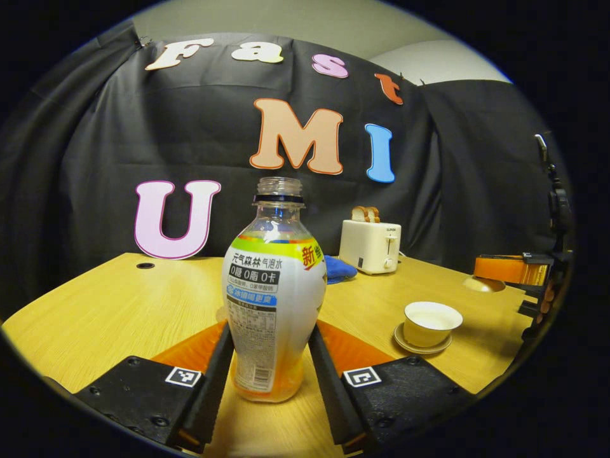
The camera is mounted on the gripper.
[INFO] closer one (the cloth near (338, 268), the wooden table near (120, 305)): the wooden table
[INFO] the surface at (295, 79) vs the surface at (143, 217) nearer camera: the surface at (143, 217)
[INFO] nearer the camera, the surface at (431, 157) or the surface at (158, 280): the surface at (158, 280)
[INFO] the surface at (342, 380) distance from lens: 6.5 centimetres
[INFO] the surface at (366, 236) distance from lens: 55.4 centimetres
